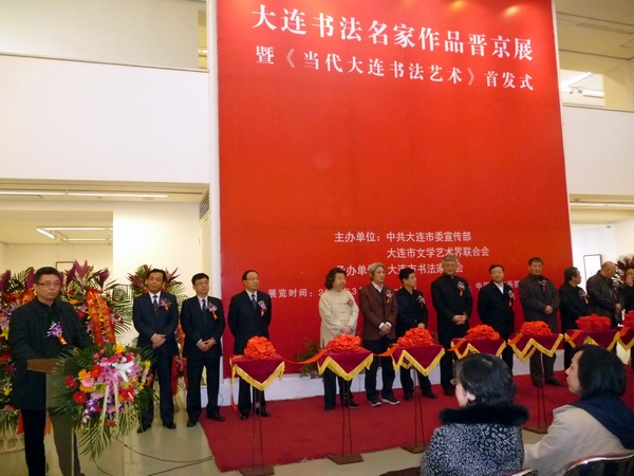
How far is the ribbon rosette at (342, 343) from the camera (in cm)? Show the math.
Opposite edges: (325, 346), (361, 346)
Actual size ≈ 31.6 cm
Size in pixels = 361 − 325 = 36 px
Focal length ≈ 510 px
Distance from the camera = focal length × actual size / size in pixels = 510 × 31.6 / 36 = 447.7 cm
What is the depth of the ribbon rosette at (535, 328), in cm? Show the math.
Opposite edges: (519, 331), (551, 331)
Actual size ≈ 32.7 cm
Size in pixels = 551 − 519 = 32 px
Distance from the camera = focal length × actual size / size in pixels = 510 × 32.7 / 32 = 521.2 cm
